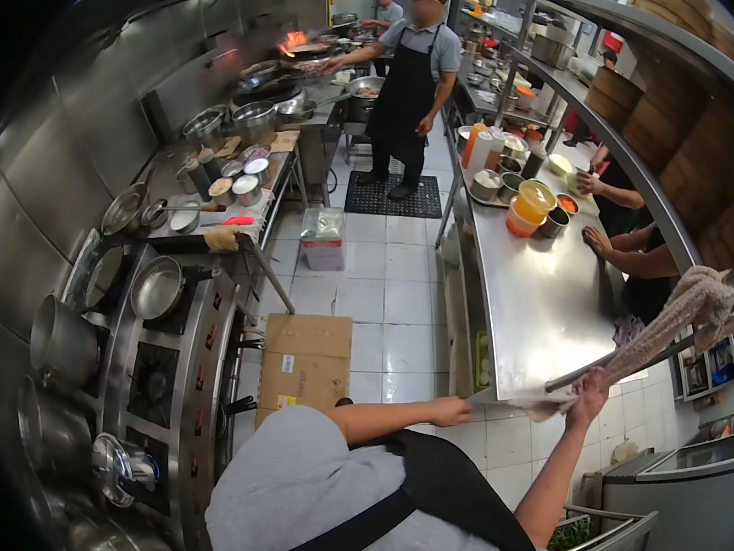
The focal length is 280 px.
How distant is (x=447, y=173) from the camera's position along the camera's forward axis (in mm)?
2222

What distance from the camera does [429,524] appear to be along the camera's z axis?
0.16 m

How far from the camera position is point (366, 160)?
2.17m

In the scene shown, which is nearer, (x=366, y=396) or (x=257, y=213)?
(x=257, y=213)

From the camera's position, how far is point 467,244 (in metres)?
1.21

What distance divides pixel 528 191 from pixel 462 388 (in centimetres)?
78.4

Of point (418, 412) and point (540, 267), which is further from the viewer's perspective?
point (540, 267)

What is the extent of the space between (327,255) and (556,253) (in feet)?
3.74

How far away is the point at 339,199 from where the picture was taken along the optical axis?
6.569 feet

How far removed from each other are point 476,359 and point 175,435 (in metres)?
1.11

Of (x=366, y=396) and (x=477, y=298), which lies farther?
(x=366, y=396)

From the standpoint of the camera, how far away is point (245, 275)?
1.50 m

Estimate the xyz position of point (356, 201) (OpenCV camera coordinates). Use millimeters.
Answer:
(-82, -539, 2010)

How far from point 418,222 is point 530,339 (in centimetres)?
140.5

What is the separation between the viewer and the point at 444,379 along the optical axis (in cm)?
143.8

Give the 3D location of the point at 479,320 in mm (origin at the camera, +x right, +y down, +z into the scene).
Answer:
(435, 172, 1023)

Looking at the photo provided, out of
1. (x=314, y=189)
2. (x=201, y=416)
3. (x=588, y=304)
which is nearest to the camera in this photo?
(x=588, y=304)

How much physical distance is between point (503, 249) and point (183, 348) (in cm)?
114.6

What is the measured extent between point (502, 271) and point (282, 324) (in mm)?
1233

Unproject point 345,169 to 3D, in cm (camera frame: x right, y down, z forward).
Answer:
(-17.8, -82.8, 209.8)

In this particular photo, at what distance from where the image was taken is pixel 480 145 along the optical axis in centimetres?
92.6

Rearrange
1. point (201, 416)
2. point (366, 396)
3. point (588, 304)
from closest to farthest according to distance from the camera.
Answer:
point (588, 304)
point (201, 416)
point (366, 396)

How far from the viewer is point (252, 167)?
1.02 metres
